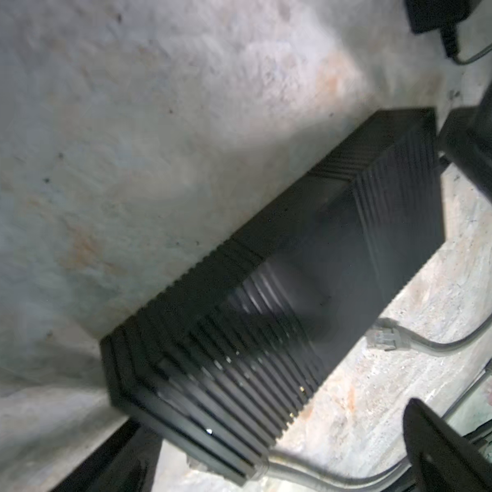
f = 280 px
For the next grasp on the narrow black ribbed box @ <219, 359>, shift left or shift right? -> Left for the narrow black ribbed box @ <219, 359>.
